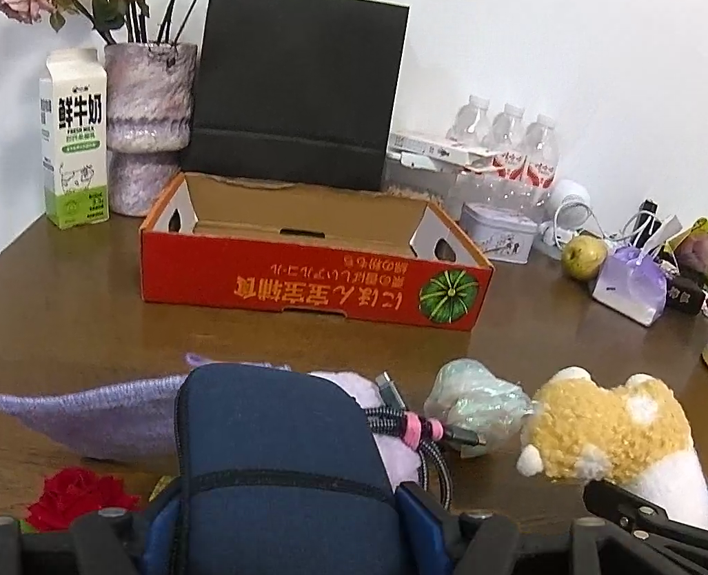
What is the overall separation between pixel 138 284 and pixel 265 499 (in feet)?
1.356

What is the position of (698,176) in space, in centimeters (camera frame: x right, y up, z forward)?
(71.1, 25.3, 87.3)

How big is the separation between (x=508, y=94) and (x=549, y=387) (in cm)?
65.5

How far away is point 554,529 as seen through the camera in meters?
0.286

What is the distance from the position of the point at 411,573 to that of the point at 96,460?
225 millimetres

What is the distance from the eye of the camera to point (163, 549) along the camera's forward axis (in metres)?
0.096

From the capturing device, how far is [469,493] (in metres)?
0.303

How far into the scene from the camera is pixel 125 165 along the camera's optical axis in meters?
0.623

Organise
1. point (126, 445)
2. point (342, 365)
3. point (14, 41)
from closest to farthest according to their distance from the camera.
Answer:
point (126, 445), point (342, 365), point (14, 41)

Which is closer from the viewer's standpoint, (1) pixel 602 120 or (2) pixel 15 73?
(2) pixel 15 73

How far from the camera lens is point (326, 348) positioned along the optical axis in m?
0.429

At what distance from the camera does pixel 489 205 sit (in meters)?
0.776

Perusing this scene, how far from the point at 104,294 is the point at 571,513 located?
1.441 feet

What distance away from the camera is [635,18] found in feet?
2.375

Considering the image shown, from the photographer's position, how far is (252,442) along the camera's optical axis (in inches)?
5.15

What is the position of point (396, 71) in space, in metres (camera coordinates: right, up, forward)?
(0.058, 0.277, 0.617)

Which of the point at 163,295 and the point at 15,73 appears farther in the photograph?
the point at 15,73

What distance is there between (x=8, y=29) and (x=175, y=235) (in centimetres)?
54.7

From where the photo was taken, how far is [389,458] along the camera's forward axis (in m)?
0.272

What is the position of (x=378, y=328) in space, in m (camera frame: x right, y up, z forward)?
(0.023, -0.038, 0.479)

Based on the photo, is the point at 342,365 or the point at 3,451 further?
the point at 342,365

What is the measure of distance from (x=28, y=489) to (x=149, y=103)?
49.6 cm

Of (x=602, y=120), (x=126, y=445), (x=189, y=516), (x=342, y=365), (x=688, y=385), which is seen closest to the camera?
(x=189, y=516)
